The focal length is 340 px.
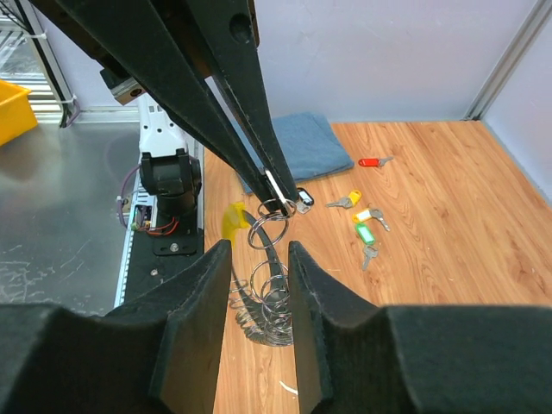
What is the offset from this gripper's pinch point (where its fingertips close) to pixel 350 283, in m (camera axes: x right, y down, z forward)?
(0.132, 0.108, 0.397)

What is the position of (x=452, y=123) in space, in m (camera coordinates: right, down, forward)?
(0.458, -0.207, 0.852)

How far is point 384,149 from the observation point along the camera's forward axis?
766 millimetres

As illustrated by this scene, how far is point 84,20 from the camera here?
0.299ft

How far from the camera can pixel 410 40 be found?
2.416ft

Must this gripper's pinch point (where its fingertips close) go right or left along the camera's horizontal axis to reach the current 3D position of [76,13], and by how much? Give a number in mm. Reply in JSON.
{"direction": "left", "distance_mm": 47}

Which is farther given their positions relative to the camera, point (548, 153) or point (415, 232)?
point (548, 153)

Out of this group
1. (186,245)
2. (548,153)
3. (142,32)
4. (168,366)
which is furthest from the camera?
(548,153)

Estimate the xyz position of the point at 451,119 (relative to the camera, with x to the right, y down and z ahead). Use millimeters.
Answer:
(495, -238, 926)

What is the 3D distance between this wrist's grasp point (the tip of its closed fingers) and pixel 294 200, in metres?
0.028

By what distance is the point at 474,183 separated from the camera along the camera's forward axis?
719 millimetres

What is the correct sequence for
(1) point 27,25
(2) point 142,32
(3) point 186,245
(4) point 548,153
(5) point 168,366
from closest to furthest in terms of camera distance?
1. (5) point 168,366
2. (2) point 142,32
3. (3) point 186,245
4. (1) point 27,25
5. (4) point 548,153

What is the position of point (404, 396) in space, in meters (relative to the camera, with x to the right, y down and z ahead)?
(0.012, 0.018, 0.031)

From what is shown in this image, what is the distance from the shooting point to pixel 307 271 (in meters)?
0.106

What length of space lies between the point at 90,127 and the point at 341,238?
1.925 ft

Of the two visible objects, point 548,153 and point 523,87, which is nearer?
point 548,153

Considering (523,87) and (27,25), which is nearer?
(27,25)

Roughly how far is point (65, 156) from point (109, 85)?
615 millimetres

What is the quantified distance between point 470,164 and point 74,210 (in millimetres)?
824

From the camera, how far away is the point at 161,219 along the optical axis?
58.5 centimetres

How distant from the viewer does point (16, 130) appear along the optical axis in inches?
26.85

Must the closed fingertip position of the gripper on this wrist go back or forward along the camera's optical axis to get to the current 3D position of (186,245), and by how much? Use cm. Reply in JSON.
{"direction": "forward", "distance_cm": 40.9}

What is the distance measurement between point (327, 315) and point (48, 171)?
2.402 feet

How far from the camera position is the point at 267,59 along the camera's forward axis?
0.732 metres

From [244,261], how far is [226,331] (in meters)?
0.114

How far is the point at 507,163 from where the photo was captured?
771 millimetres

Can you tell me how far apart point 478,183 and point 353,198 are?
295 millimetres
